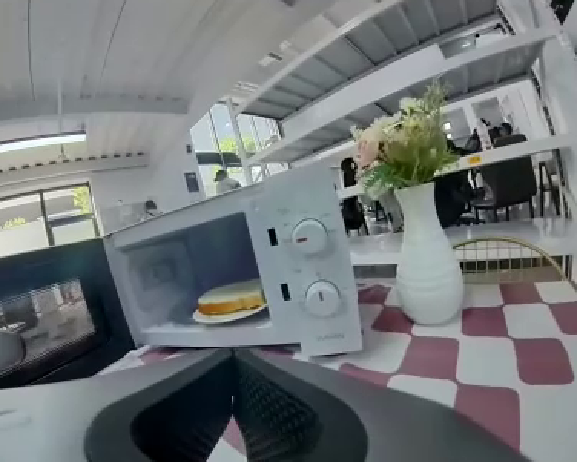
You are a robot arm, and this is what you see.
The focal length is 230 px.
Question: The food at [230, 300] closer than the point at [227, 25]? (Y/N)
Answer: Y

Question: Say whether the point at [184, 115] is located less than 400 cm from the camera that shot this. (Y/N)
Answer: Y

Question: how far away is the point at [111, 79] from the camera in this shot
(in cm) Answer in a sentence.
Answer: Seen from the camera, the point at [111, 79] lies at a depth of 179.1 cm.

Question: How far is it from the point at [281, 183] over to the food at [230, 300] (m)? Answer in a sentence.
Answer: Between the point at [281, 183] and the food at [230, 300], the distance is 0.212 m.

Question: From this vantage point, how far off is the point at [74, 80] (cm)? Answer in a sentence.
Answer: In this image, the depth of the point at [74, 80] is roughly 150.2 cm.

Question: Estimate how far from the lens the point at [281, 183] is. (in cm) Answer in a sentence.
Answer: The point at [281, 183] is at a depth of 27.0 cm.

